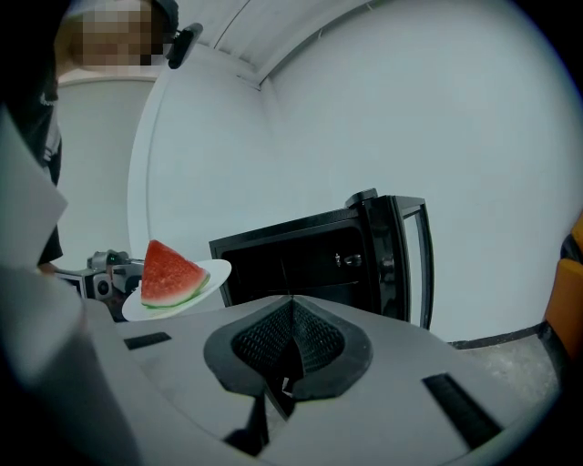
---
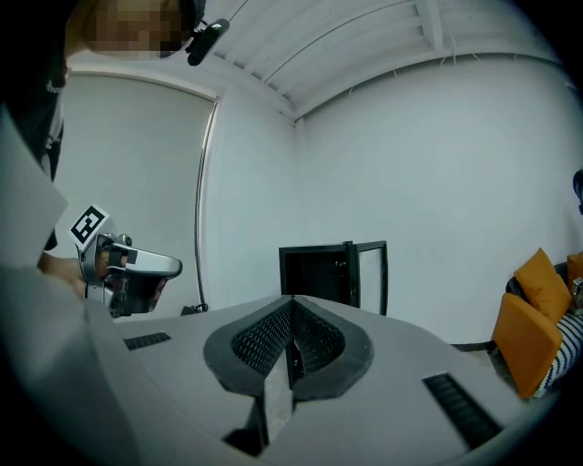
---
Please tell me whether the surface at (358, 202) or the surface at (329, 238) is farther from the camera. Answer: The surface at (329, 238).
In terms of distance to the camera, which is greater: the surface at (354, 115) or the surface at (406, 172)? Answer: The surface at (354, 115).
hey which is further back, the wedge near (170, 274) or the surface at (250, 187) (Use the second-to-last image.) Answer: The surface at (250, 187).
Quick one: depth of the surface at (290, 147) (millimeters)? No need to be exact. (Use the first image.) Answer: About 1012 mm.
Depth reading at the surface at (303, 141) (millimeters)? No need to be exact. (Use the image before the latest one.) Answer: About 936 mm.
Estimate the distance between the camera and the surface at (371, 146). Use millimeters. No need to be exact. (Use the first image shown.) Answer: About 664 mm.
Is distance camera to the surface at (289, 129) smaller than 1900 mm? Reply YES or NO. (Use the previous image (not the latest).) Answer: YES.
